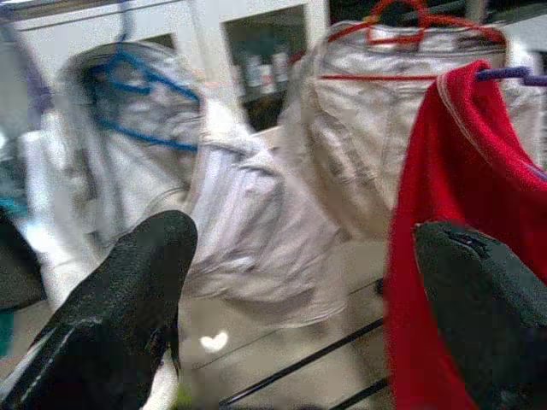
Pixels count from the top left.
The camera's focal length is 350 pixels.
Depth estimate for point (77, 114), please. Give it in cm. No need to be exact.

37 cm or so.

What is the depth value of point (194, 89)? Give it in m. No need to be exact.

It's about 0.37 m away.

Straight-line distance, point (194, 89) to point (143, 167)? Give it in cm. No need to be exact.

I get 14 cm.

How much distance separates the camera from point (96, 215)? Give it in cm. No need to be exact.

It's about 39 cm away.

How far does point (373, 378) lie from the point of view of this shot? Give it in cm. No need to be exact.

Approximately 83 cm.

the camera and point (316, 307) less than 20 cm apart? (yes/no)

No.

